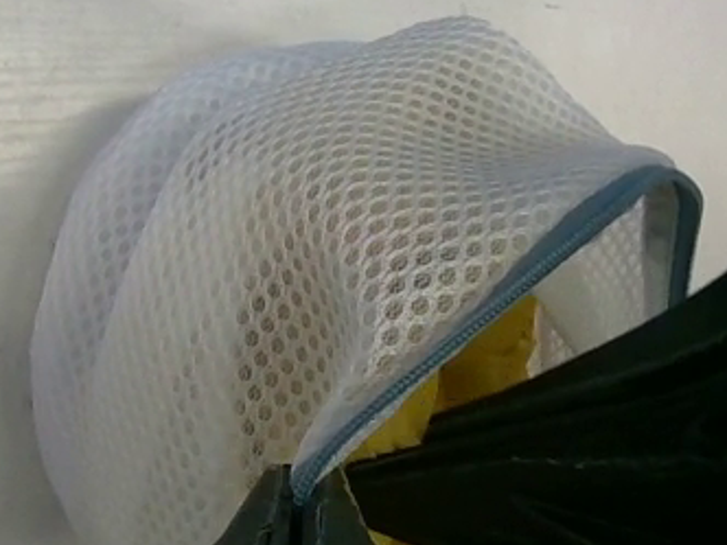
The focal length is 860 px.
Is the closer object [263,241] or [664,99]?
[263,241]

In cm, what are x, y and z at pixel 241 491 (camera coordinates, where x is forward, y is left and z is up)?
(15.3, 2.2, -4.0)

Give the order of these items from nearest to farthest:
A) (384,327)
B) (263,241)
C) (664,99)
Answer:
1. (384,327)
2. (263,241)
3. (664,99)

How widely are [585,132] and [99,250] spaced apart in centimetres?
10.7

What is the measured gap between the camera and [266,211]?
15.5 centimetres

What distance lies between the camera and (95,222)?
190mm

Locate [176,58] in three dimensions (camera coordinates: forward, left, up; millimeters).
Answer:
(248, 53, 61)

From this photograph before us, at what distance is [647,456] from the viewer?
14.6cm

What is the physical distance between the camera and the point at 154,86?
0.796 ft

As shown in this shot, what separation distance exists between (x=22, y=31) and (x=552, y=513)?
6.73 inches

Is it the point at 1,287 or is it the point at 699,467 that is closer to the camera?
the point at 699,467

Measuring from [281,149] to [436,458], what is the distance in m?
0.067

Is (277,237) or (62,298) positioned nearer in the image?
(277,237)

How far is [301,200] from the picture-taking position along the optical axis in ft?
0.498

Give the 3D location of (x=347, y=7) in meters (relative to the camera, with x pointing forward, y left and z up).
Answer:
(0.296, 0.006, 0.089)

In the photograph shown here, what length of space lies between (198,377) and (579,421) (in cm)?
7.1

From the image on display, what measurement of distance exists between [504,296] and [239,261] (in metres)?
0.050

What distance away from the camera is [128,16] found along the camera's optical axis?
238 millimetres

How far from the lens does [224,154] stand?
16.7cm

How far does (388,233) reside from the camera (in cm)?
14.1

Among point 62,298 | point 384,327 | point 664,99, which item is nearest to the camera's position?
point 384,327

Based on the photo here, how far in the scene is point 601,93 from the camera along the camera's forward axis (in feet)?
1.340
